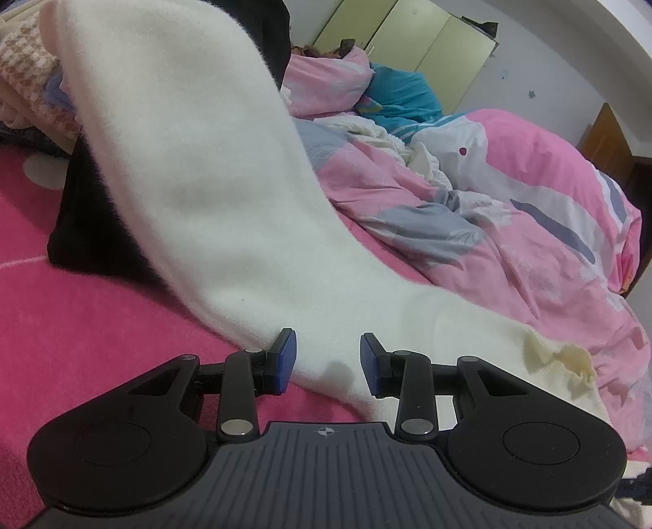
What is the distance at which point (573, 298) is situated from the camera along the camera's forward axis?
398 millimetres

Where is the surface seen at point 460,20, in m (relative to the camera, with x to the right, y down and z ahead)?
(0.857, -1.611, 1.355)

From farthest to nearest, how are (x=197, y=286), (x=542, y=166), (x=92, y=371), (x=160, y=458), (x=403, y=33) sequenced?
1. (x=403, y=33)
2. (x=542, y=166)
3. (x=197, y=286)
4. (x=92, y=371)
5. (x=160, y=458)

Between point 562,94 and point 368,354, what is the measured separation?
276.0 centimetres

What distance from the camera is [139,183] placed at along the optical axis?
122 millimetres

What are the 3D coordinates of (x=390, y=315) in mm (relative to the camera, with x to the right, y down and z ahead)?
(49, 36, 236)

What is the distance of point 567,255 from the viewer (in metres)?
0.43

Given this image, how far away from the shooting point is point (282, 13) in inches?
8.18

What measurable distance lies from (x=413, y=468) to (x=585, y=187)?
2.599 feet

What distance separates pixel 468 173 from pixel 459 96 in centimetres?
139.3

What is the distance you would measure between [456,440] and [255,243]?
0.15m

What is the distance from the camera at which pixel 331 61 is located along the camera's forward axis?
63.4 cm

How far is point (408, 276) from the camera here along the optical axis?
0.36 m

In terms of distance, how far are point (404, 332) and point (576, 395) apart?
31.4 centimetres

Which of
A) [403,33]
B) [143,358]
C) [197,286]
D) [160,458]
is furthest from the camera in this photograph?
[403,33]

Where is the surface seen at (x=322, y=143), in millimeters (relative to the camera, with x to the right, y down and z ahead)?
(-8, -188, 433)

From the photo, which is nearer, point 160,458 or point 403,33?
point 160,458

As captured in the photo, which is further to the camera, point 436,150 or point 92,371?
point 436,150

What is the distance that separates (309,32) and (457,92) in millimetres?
1034

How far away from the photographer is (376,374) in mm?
105

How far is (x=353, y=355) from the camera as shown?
0.589 feet

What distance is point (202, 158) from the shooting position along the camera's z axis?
142 mm

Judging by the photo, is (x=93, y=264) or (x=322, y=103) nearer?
(x=93, y=264)
